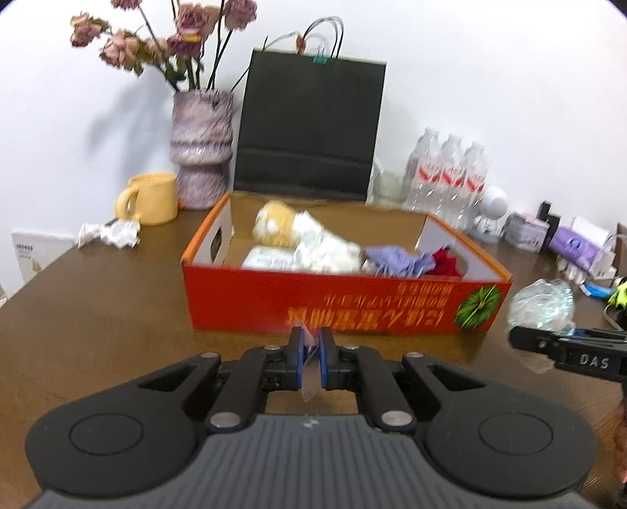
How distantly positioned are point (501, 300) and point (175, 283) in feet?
1.207

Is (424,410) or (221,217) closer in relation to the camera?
(424,410)

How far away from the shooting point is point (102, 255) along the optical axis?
34.4 cm

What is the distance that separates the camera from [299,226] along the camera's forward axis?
27.5 cm

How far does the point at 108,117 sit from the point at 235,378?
804 mm

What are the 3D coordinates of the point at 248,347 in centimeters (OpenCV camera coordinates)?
(-5.5, 7.4, 24.2)

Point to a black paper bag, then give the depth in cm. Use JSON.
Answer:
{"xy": [310, 125], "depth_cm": 49.0}

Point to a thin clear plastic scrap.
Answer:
(310, 378)

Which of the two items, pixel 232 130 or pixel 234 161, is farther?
pixel 234 161

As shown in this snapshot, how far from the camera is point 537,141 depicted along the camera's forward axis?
570 millimetres

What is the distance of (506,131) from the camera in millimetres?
569

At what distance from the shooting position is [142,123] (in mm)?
570

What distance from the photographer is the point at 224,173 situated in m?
0.580

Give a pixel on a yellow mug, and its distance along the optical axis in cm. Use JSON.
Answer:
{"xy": [151, 198], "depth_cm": 44.1}

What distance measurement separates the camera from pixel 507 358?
254mm

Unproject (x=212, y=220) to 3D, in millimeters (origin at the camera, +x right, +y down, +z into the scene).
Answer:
(-112, -48, 318)

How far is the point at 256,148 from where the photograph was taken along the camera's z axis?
0.502 meters

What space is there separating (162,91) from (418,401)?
750 mm

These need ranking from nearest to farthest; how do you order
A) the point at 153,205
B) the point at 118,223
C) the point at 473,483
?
the point at 473,483
the point at 118,223
the point at 153,205

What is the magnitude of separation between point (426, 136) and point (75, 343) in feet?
2.274
